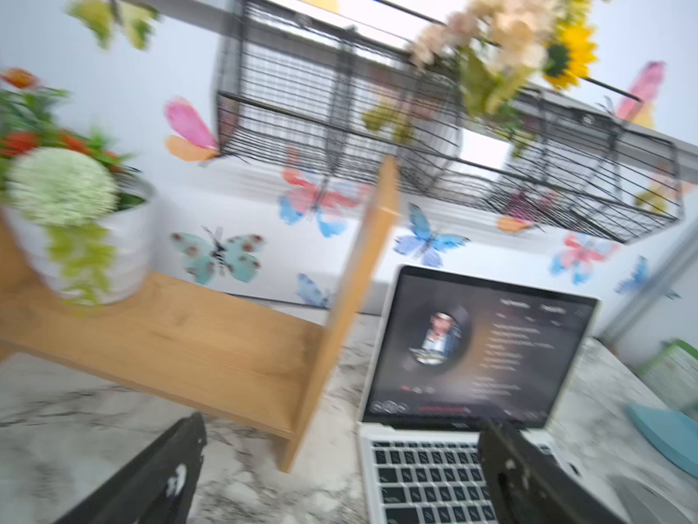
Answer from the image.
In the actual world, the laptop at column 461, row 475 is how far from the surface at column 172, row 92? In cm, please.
Around 56.7 cm, point to point.

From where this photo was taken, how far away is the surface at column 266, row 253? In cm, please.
Close to 50.0 cm.

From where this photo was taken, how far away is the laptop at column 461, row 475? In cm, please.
Depth: 35.5 cm.

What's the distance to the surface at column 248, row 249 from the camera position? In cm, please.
Roughly 49.2 cm from the viewpoint.

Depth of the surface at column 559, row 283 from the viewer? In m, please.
0.633 m or so.

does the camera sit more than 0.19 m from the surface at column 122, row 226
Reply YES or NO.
YES

